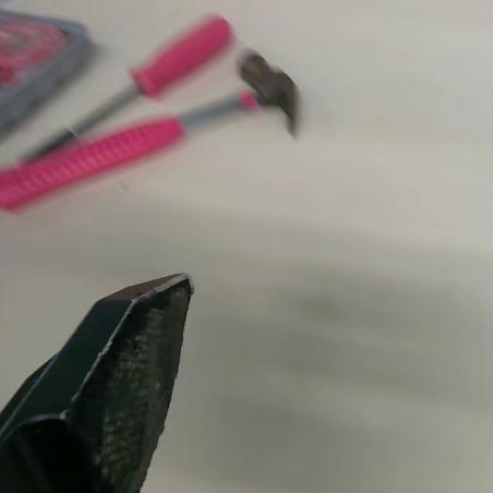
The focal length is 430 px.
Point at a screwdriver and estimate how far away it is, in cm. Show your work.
Position in the image: (204, 40)
Edge pixels: (44, 155), (227, 24)
Apparent size = √((227 − 44)² + (155 − 24)²) = 225 px
Real size ≈ 14.5 cm
Distance = focal length × real size ÷ apparent size = 430 × 14.5 ÷ 225 = 27.7 cm
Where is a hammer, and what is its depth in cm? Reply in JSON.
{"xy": [13, 188], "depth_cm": 20.7}
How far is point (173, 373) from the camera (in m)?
0.087
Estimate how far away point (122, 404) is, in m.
0.065
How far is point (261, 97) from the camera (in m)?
0.255
